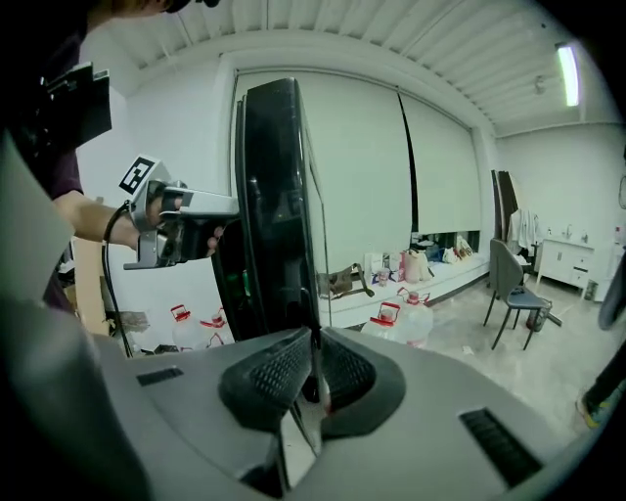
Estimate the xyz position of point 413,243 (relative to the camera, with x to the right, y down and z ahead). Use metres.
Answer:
(1.091, -0.136, 1.490)

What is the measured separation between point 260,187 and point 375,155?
4.998ft

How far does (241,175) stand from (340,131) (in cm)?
145.0

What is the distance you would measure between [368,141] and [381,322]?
149.0 cm

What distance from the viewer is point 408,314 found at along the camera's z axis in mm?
731

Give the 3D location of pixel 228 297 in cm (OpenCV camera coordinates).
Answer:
(-31.5, 15.4, 47.6)

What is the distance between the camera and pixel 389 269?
1.319m

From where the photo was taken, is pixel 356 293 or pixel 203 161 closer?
pixel 203 161

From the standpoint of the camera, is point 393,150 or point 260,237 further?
point 393,150

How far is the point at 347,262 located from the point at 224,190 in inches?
45.19

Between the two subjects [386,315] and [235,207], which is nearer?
[235,207]

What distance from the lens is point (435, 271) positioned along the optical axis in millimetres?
1450

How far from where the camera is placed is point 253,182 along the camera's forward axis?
9.5 cm

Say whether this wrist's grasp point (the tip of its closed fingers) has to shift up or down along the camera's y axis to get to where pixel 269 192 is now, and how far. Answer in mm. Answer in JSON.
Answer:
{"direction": "up", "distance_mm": 97}

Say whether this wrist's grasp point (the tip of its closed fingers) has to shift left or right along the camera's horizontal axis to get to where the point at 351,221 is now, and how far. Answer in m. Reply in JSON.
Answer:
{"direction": "right", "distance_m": 0.315}

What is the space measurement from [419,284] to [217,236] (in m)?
1.558

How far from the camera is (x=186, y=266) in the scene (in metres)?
0.876

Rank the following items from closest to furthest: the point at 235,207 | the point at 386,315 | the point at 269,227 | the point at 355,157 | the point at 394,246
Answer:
the point at 269,227 < the point at 235,207 < the point at 386,315 < the point at 355,157 < the point at 394,246

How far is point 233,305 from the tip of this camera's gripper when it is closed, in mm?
511

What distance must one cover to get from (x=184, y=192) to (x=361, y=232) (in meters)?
1.289

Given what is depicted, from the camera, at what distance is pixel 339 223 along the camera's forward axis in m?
1.225

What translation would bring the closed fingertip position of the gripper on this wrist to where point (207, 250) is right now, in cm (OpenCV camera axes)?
(-16.0, -6.0, 9.2)

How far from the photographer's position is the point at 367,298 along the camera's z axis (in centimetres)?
111.7

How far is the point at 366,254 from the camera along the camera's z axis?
131.1 centimetres

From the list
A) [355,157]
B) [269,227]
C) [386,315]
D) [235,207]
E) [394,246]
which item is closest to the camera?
[269,227]

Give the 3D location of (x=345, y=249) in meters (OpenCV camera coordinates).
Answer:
(0.260, -0.054, 1.281)

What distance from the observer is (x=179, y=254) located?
17.5cm
